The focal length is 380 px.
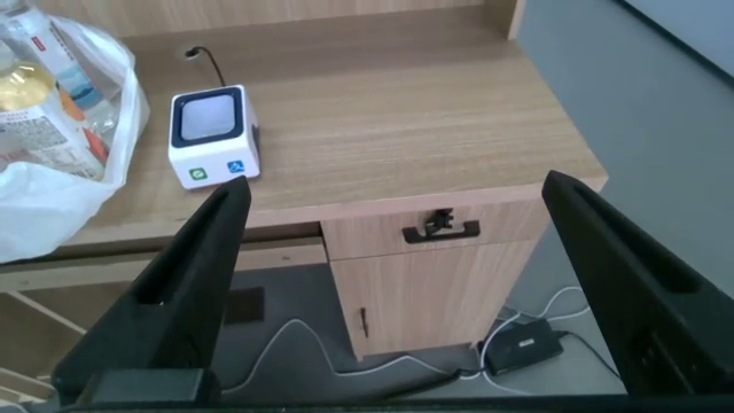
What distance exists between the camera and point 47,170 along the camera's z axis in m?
0.38

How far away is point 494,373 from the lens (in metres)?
1.07

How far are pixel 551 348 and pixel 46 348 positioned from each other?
1279 mm

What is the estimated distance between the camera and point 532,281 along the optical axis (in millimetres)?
1238

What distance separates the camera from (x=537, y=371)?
1.08 metres

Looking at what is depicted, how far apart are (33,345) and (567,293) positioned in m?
1.44

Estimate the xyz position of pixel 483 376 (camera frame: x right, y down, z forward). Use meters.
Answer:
(0.345, 0.499, 1.085)

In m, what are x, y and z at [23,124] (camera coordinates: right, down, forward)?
(-0.388, -0.093, 0.420)

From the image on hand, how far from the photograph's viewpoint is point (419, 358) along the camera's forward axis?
3.685 feet

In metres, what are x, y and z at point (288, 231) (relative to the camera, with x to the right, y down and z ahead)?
(-0.114, 0.037, 0.553)

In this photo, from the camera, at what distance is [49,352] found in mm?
812

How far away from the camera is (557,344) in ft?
3.58

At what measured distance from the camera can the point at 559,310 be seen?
118.0 centimetres

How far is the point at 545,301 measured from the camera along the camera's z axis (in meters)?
1.20

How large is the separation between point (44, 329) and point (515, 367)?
3.907 feet

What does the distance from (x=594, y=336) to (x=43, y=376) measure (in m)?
1.45

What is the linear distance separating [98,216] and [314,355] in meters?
0.82
